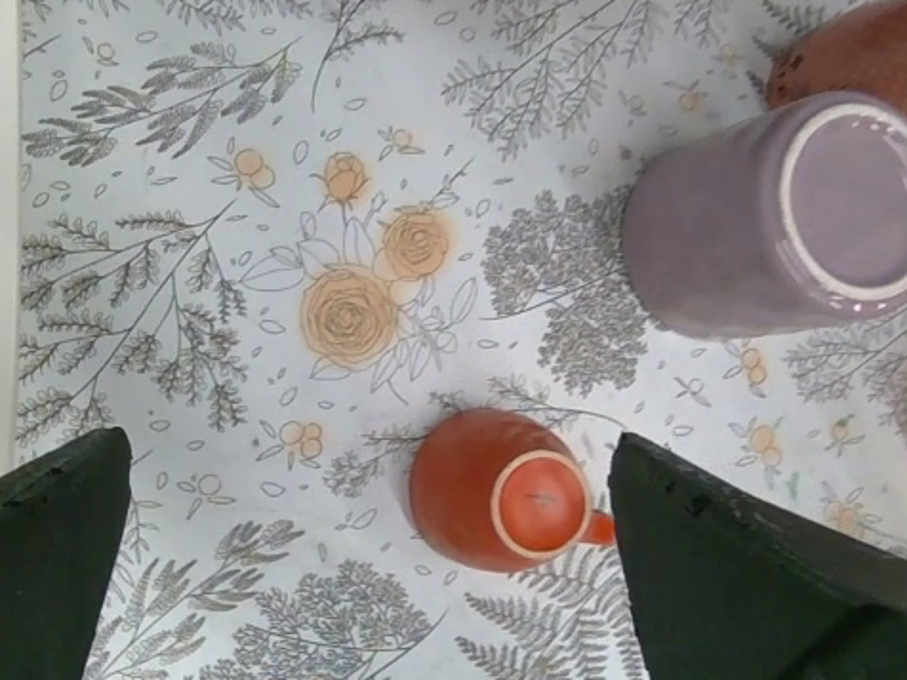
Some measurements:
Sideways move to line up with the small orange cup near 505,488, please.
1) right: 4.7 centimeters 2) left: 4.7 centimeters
1)
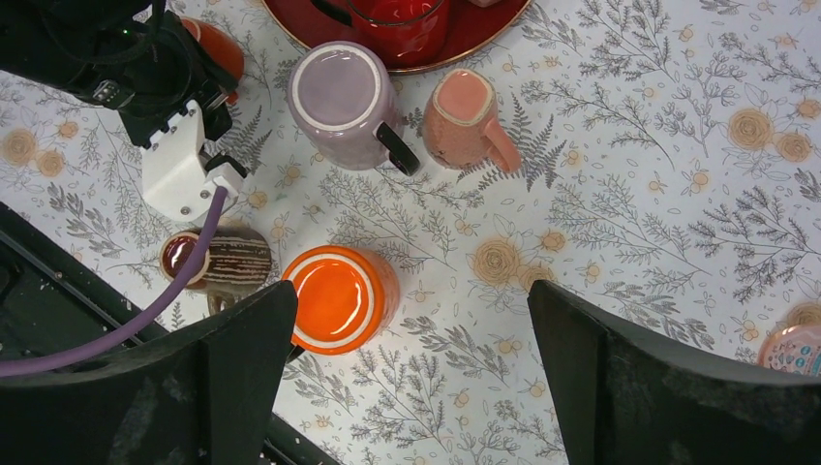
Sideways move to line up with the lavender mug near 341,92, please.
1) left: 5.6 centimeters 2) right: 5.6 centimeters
1)
